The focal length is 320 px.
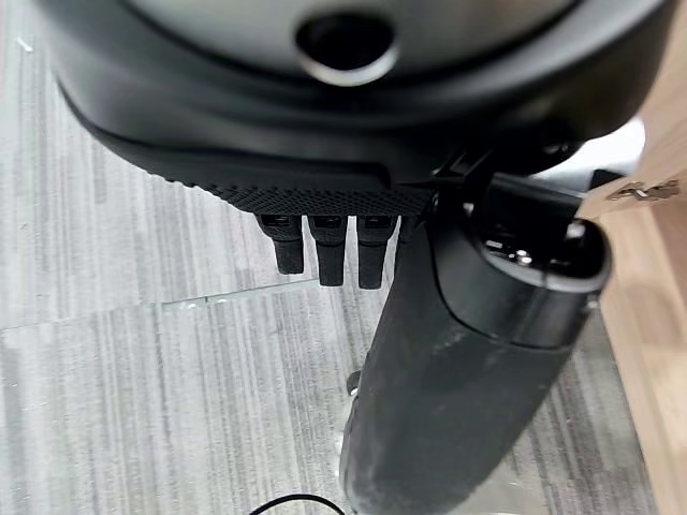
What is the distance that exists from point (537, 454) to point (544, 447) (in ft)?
0.060

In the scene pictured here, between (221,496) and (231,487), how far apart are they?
0.067ft

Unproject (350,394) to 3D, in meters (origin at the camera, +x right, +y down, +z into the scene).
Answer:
(-0.012, 0.225, 0.591)

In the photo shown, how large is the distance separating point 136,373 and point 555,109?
28.02 inches

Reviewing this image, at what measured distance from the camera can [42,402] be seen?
567 mm

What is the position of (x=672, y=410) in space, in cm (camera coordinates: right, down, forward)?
(53.9, 23.8, 54.5)

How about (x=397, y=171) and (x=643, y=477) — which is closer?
(x=397, y=171)

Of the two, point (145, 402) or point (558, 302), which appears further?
point (145, 402)

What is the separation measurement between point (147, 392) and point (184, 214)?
13.11 inches

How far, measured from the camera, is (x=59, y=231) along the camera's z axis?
623 millimetres

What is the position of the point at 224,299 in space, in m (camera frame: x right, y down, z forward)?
(-0.248, 0.055, 0.612)

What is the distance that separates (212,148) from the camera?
0.189 ft

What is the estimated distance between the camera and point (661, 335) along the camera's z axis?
56.4 centimetres

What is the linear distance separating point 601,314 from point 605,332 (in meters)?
0.033

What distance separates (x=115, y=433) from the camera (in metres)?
0.565

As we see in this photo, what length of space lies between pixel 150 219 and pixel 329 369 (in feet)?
1.475

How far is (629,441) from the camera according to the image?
0.595 m

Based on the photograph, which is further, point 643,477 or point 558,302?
point 643,477

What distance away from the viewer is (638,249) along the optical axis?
584 millimetres

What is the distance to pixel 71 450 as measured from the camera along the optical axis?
1.825 feet

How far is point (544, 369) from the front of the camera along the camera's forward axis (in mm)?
65
